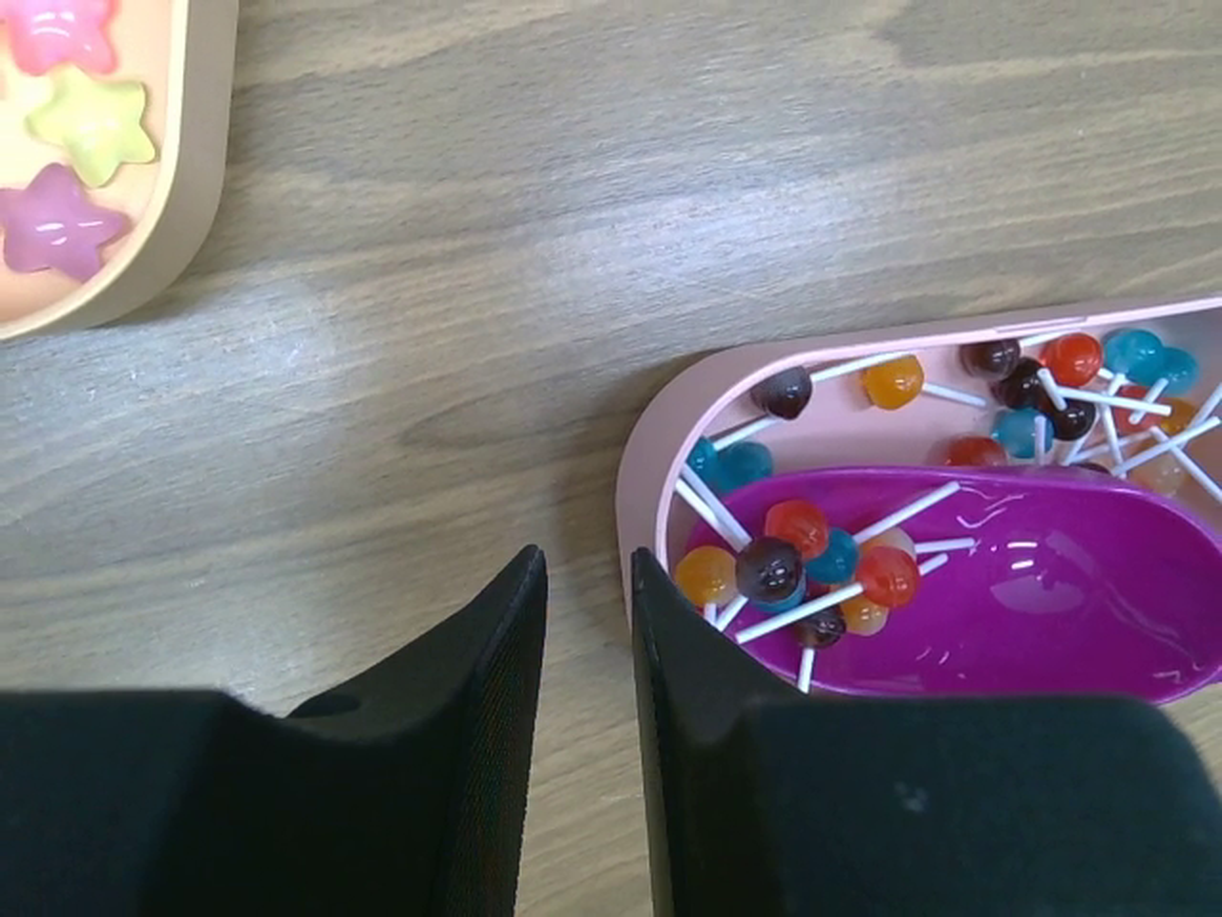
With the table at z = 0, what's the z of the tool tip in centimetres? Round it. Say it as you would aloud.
four centimetres
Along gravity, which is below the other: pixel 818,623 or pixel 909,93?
pixel 909,93
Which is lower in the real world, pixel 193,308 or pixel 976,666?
pixel 193,308
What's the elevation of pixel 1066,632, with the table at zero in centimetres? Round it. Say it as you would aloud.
five centimetres
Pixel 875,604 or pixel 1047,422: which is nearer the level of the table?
pixel 1047,422
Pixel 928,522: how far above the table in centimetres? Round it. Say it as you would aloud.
three centimetres
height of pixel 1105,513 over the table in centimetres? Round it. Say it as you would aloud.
five centimetres
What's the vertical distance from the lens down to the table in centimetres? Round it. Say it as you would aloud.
eighteen centimetres
